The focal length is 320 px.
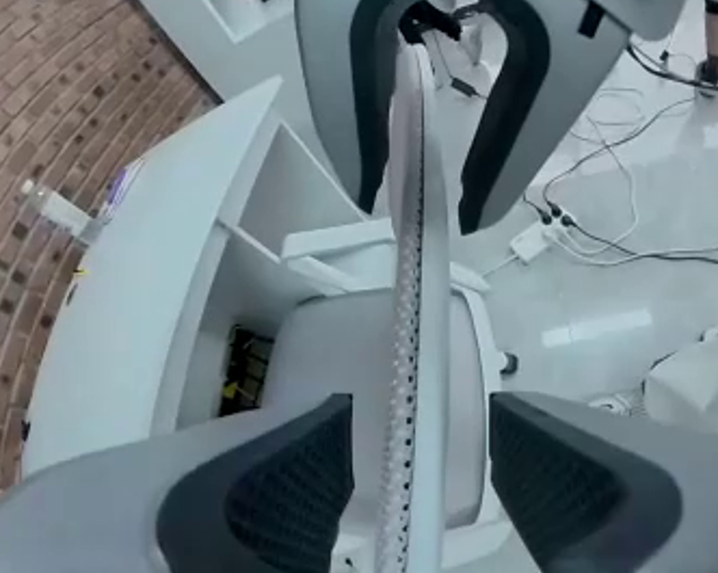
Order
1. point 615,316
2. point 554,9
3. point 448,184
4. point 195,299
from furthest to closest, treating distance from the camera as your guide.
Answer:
1. point 448,184
2. point 615,316
3. point 195,299
4. point 554,9

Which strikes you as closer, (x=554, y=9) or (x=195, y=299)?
(x=554, y=9)

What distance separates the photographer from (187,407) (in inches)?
33.79

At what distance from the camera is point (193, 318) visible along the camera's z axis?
46.6 centimetres

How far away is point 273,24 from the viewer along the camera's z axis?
3.265ft

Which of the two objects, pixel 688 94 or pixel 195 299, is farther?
pixel 688 94

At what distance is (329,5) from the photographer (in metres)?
0.096

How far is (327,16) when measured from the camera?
98 millimetres

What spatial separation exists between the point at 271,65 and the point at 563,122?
55.85 inches

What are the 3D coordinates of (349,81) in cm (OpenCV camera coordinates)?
(-0.6, -7.8, 11.1)

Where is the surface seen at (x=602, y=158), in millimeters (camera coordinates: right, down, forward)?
(853, -439, 891)

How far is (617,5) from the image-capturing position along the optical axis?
6.9 cm

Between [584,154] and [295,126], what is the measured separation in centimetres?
127.1

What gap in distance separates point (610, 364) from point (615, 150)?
77.5 cm

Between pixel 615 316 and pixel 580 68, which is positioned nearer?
pixel 580 68

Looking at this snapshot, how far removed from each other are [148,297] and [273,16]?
1.164 metres

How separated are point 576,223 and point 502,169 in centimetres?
97.1

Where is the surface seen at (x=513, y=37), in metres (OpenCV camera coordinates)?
(0.059, -0.099, 0.097)

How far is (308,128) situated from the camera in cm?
144.0

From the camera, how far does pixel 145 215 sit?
2.111 feet

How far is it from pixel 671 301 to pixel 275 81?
116.6cm

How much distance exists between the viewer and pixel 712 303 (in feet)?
1.912

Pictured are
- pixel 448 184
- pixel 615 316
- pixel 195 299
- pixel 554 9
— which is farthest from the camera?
pixel 448 184
